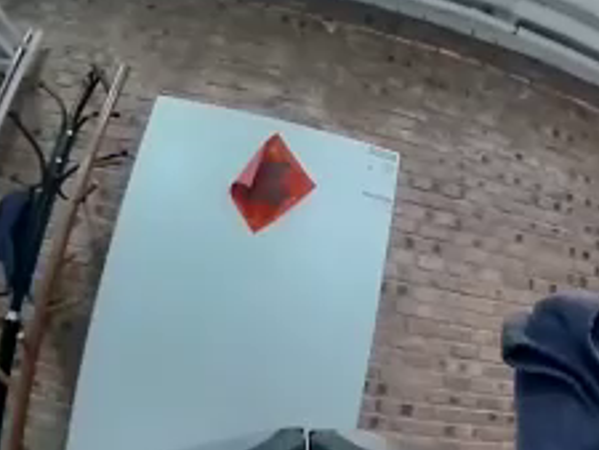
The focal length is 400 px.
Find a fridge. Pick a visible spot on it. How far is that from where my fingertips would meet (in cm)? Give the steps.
Where the fingertips would meet: pixel (327, 420), depth ≈ 11.0 cm
Fridge: pixel (222, 304), depth ≈ 71.4 cm
Forward = object depth − fingertip depth = 71.4 − 11.0 = 60.4 cm
Right of the fingertips ≈ -14.8 cm
Down from the fingertips ≈ 7.2 cm
Total distance = √(forward² + right² + down²) = √(60.4² + (-14.8)² + 7.2²) = 62.6 cm
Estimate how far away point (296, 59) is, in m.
1.528
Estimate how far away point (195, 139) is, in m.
0.766
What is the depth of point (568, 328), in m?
0.137
